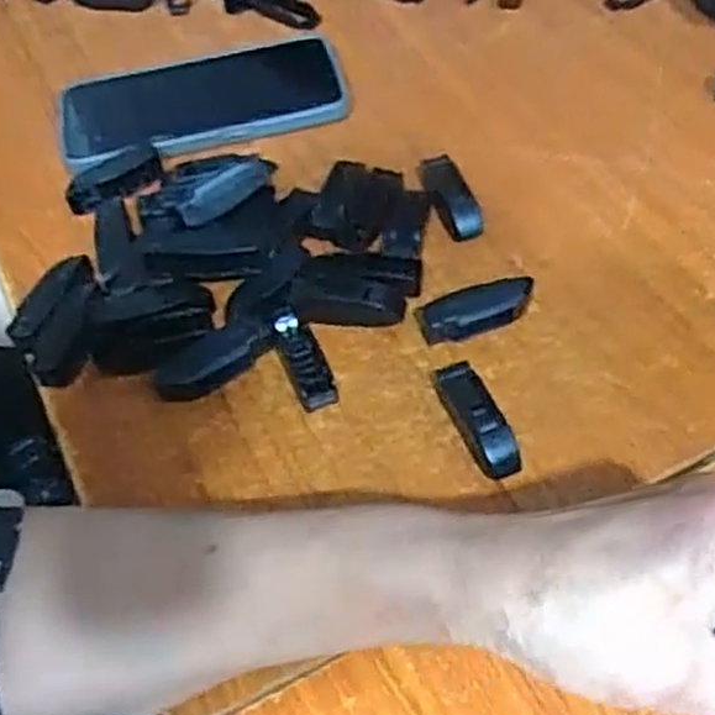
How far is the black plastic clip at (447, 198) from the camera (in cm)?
48.0
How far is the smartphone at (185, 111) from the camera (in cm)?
53.0
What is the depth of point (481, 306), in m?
0.416
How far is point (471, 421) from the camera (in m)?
0.385
